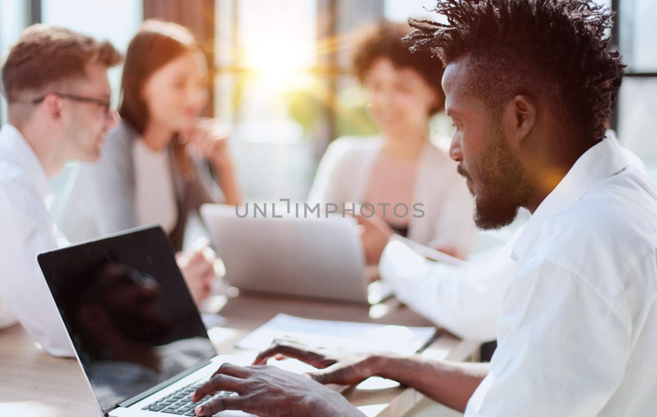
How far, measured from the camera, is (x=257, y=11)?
136 inches

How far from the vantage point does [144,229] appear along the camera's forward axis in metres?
1.30

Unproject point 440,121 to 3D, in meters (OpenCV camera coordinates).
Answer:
(0.51, -0.40, 2.85)

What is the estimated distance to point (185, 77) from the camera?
238 centimetres

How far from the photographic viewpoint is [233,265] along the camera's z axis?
1.76 metres

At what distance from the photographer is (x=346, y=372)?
111cm

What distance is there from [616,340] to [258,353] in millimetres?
688

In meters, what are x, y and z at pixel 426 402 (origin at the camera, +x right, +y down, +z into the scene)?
(0.21, 0.41, 1.33)

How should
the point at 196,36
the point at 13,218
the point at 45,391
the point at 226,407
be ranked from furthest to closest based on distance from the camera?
the point at 196,36 > the point at 13,218 > the point at 45,391 > the point at 226,407

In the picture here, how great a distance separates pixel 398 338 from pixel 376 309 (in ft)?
0.80

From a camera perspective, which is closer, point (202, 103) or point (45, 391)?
point (45, 391)

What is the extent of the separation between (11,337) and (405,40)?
1.05 metres

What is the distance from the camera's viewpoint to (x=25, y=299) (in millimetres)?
1263

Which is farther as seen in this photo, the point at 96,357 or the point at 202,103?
the point at 202,103

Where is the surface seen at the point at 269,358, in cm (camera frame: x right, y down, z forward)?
(-11, 29, 120)

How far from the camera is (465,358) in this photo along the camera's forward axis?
4.49 feet

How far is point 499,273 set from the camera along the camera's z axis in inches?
53.5

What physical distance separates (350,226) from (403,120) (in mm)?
1028

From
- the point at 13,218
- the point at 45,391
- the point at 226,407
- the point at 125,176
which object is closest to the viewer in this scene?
the point at 226,407

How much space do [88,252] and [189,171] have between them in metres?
1.37

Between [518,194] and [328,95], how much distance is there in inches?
95.7

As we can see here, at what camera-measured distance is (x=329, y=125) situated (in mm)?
3432

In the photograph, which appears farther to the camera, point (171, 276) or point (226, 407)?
point (171, 276)
